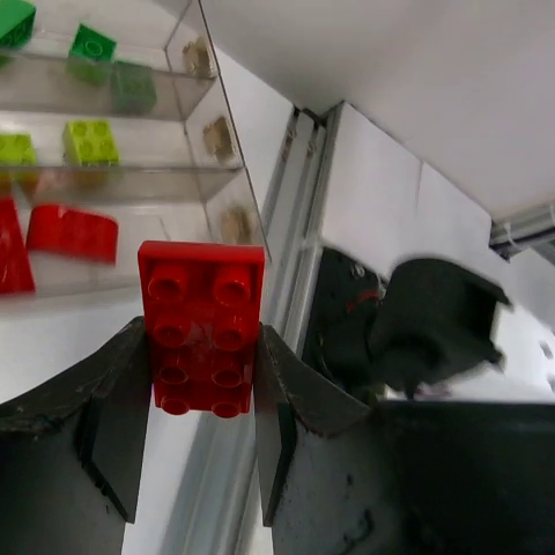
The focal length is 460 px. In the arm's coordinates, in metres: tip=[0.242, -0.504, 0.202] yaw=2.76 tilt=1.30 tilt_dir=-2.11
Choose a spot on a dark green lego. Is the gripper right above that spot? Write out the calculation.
Dark green lego: at (90, 46)
Where the gripper would land: (202, 332)
Error right in the image ≈ -0.029 m
Error up in the image ≈ 0.265 m
Image right, in the arm's axes = (cos(yaw), sin(yaw)) = (cos(2.76), sin(2.76)) = (-0.928, 0.372)
Image up, in the arm's axes = (-sin(yaw), cos(yaw)) = (-0.372, -0.928)
Move = error right × image right + error up × image up = -0.029 × (-0.928, 0.372) + 0.265 × (-0.372, -0.928) = (-0.072, -0.257) m
Target = tip + move = (0.242, -0.504) + (-0.072, -0.257) = (0.170, -0.761) m
Length of the move = √((-0.072)² + (-0.257)²) = 0.267 m
Lined up (within 0.02 m)? 0.267 ≥ 0.02, so no
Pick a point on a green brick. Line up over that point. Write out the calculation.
Green brick: at (88, 139)
Where the gripper would land: (202, 332)
Error right in the image ≈ -0.019 m
Error up in the image ≈ 0.180 m
Image right, in the arm's axes = (cos(yaw), sin(yaw)) = (cos(2.76), sin(2.76)) = (-0.928, 0.372)
Image up, in the arm's axes = (-sin(yaw), cos(yaw)) = (-0.372, -0.928)
Move = error right × image right + error up × image up = -0.019 × (-0.928, 0.372) + 0.180 × (-0.372, -0.928) = (-0.049, -0.174) m
Target = tip + move = (0.242, -0.504) + (-0.049, -0.174) = (0.193, -0.678) m
Length of the move = √((-0.049)² + (-0.174)²) = 0.181 m
Lined up to begin with (within 0.02 m)? 0.181 ≥ 0.02, so no
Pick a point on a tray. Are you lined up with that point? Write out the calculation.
Tray: at (165, 205)
Where the gripper would land: (202, 332)
Error right in the image ≈ 0.053 m (measured parallel to the ground, though from here the point appears left of the landing spot)
Error up in the image ≈ 0.157 m
Image right, in the arm's axes = (cos(yaw), sin(yaw)) = (cos(2.76), sin(2.76)) = (-0.928, 0.372)
Image up, in the arm's axes = (-sin(yaw), cos(yaw)) = (-0.372, -0.928)
Move = error right × image right + error up × image up = 0.053 × (-0.928, 0.372) + 0.157 × (-0.372, -0.928) = (-0.108, -0.126) m
Target = tip + move = (0.242, -0.504) + (-0.108, -0.126) = (0.134, -0.630) m
Length of the move = √((-0.108)² + (-0.126)²) = 0.166 m
Lined up (within 0.02 m)? 0.166 ≥ 0.02, so no
